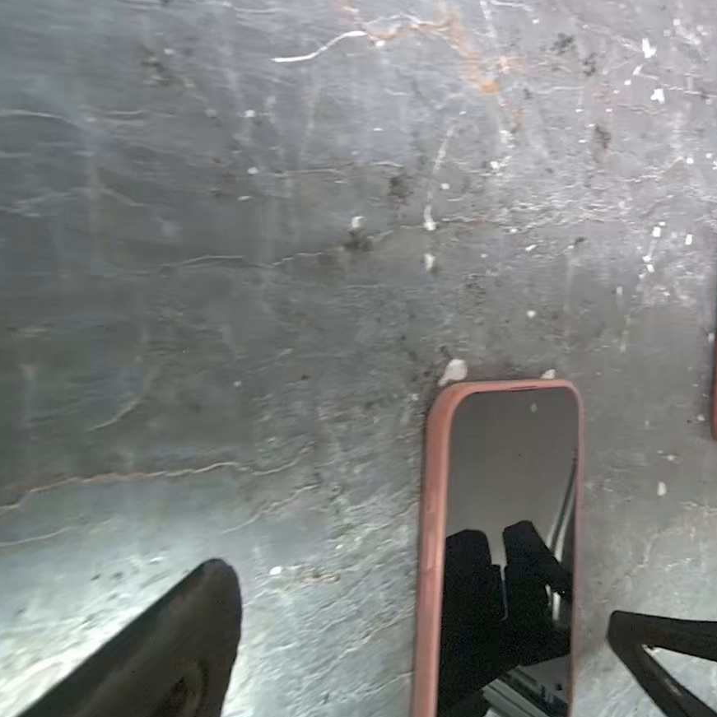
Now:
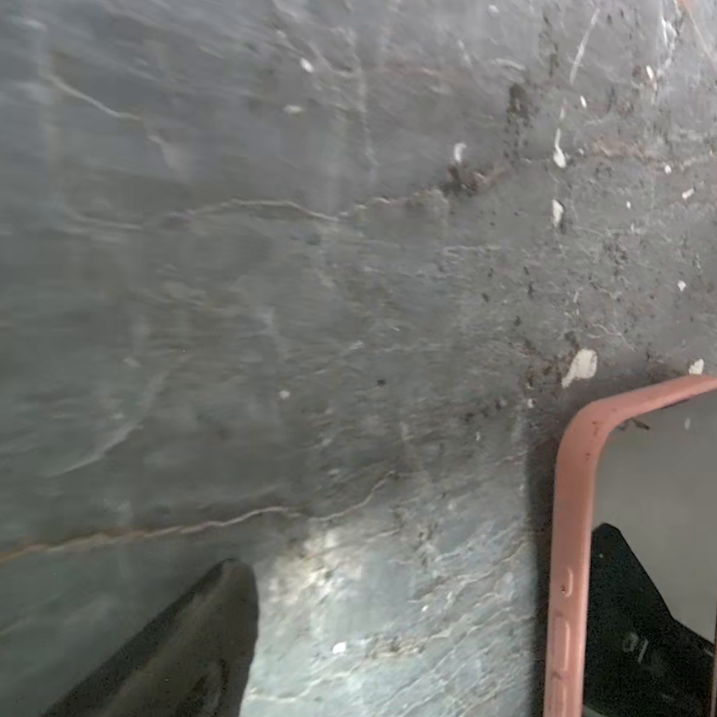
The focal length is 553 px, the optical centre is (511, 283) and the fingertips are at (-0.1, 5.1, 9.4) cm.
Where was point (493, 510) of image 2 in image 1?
[389, 476]
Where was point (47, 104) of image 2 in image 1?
[94, 199]
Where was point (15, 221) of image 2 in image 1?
[72, 269]
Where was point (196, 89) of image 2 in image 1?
[183, 187]
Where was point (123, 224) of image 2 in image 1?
[136, 271]
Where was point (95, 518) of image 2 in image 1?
[112, 461]
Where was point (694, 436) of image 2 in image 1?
[544, 423]
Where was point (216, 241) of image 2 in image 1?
[194, 282]
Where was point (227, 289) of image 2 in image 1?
[200, 312]
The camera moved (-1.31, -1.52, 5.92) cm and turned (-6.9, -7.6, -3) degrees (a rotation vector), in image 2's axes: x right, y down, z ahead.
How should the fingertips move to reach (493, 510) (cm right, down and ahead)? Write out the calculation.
Same point in image 1: (389, 476)
Lens distortion: small
Without the rotation = (389, 476) rotated by (6.9, 7.6, 3) degrees = (459, 396)
Parallax in y = 396 - 510 = -114 px
Pixels from centre = 396 - 283 = 113 px
Depth = (focal length * move down - pixels from centre * move ahead) / parallax = (553 * (-1.52) - 113 * 5.92) / (-114) = (-840.56 - 668.96) / (-114) = -1509.52 / (-114) = 13.2 cm
Right of the camera ~ -0.4 cm
Down from the camera ~ 5.1 cm
From the fingertips = (right, down, depth) - fingertips = (-0.4, 5.1, 13.2) - (-0.1, 5.1, 9.4) = (-0.3, 0.0, 3.8) cm
Would closing now pinch that exact spot? no
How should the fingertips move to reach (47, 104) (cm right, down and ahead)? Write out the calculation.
Same point in image 1: (94, 199)
Lens distortion: small
Without the rotation = (94, 199) rotated by (6.9, 7.6, 3) degrees = (196, 121)
Parallax in x = 196 - 47 = 149 px
Pixels from centre = 196 - 511 = -315 px
Depth = (focal length * move right - pixels from centre * move ahead) / parallax = (553 * (-1.31) - (-315) * 5.92) / 149 = (-724.43 - (-1864.8)) / 149 = 1140.37 / 149 = 7.7 cm
Right of the camera ~ -6.4 cm
Down from the camera ~ -2.3 cm
From the fingertips = (right, down, depth) - fingertips = (-6.4, -2.3, 7.7) - (-0.1, 5.1, 9.4) = (-6.3, -7.4, -1.7) cm
Would closing now pinch that exact spot? no
